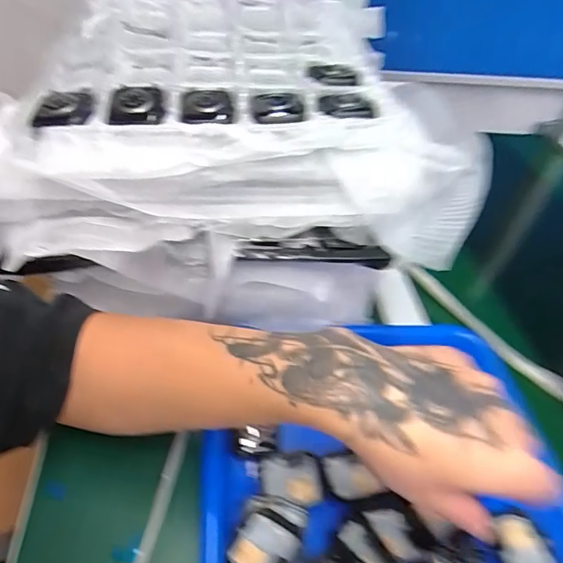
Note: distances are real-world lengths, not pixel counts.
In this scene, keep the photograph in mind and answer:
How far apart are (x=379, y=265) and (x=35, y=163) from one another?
250 mm

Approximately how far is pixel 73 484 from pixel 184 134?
25.9cm

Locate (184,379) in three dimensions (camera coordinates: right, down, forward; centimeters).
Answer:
(-5.5, 5.6, 25.4)

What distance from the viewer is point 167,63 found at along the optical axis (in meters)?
0.361

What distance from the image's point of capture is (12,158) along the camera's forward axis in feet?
0.938

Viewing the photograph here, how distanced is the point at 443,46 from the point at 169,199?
3.869ft

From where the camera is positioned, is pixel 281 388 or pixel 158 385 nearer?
pixel 281 388

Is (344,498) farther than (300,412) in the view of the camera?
Yes

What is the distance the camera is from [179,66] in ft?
1.188

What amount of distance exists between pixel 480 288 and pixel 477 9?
65.1 centimetres

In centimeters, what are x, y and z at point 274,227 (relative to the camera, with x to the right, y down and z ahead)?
(-0.6, -4.0, 33.5)

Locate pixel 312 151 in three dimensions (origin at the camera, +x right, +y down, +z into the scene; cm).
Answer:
(2.1, -8.8, 31.1)

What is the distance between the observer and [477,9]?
3.517ft

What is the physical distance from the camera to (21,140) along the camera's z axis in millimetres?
293

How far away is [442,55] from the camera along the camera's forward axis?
125.4 cm

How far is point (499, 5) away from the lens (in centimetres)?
109.5

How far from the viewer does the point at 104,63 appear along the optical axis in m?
0.367

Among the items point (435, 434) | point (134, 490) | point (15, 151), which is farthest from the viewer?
point (134, 490)

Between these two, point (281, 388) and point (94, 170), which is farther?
point (94, 170)

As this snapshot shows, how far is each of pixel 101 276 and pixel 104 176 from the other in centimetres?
8.0

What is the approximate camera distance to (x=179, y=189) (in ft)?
1.012

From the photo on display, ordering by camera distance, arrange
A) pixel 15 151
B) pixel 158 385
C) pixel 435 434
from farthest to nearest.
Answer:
pixel 15 151
pixel 158 385
pixel 435 434
